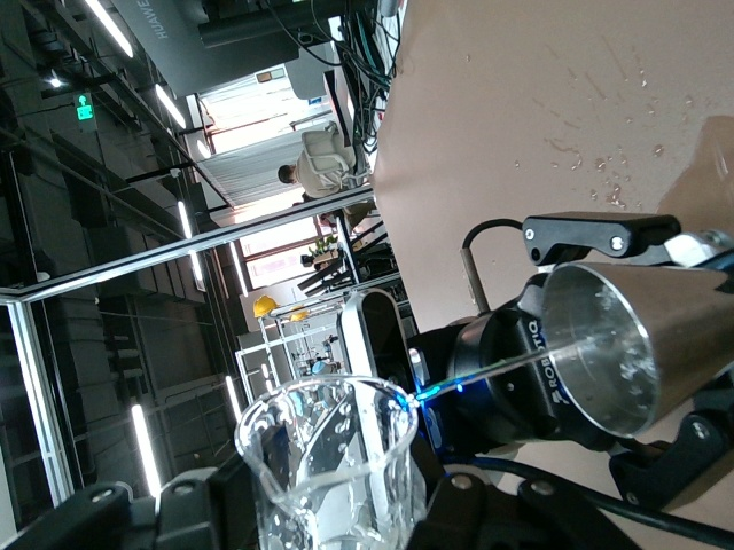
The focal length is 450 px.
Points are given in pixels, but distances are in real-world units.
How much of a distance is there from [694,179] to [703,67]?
62 millimetres

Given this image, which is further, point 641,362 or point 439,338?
point 439,338

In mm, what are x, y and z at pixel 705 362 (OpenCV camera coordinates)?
(100, 26, 131)

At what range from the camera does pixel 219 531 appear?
3.51 inches

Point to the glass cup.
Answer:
(334, 463)

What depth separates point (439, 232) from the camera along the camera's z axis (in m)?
0.832

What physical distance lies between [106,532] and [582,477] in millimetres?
578

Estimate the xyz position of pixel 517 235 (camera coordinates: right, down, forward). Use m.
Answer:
(0.173, -0.048, 0.517)

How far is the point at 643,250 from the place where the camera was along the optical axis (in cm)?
17.1

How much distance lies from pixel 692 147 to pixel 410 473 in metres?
0.260

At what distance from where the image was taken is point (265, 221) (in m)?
1.400

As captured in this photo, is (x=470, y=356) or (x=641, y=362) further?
(x=470, y=356)

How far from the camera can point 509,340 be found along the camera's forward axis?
240 mm

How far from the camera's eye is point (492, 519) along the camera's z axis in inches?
4.06

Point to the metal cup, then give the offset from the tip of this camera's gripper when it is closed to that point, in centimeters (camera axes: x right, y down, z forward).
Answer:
(607, 343), offset (9.3, -3.7, -1.1)

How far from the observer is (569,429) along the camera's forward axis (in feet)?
0.713

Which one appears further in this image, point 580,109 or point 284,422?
point 580,109

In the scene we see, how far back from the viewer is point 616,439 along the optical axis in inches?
8.22

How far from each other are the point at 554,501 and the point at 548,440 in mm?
137
